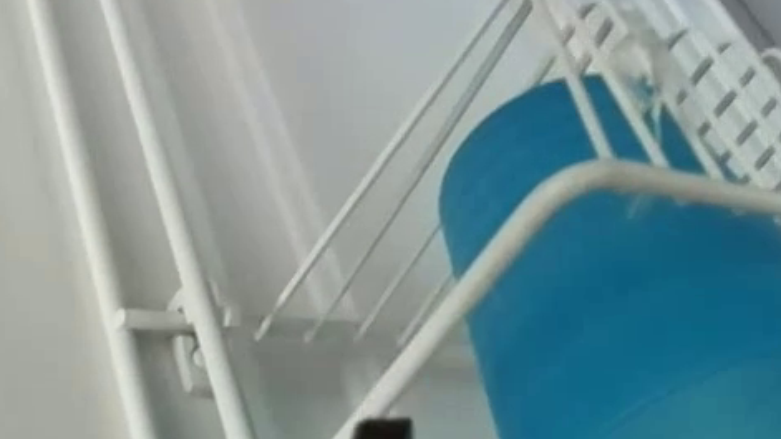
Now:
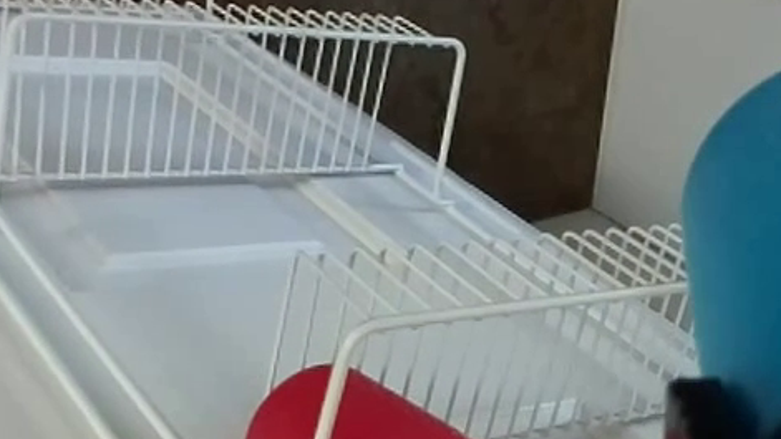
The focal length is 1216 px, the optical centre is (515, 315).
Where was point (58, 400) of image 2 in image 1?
out of view
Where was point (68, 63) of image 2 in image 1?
out of view
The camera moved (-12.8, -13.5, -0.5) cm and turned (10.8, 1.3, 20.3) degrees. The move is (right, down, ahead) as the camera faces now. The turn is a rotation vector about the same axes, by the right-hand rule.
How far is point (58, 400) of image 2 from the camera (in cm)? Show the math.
In image 1: out of view, so can't triangulate
Depth: about 52.1 cm
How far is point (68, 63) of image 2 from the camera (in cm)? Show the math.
In image 1: out of view, so can't triangulate
Depth: about 92.1 cm
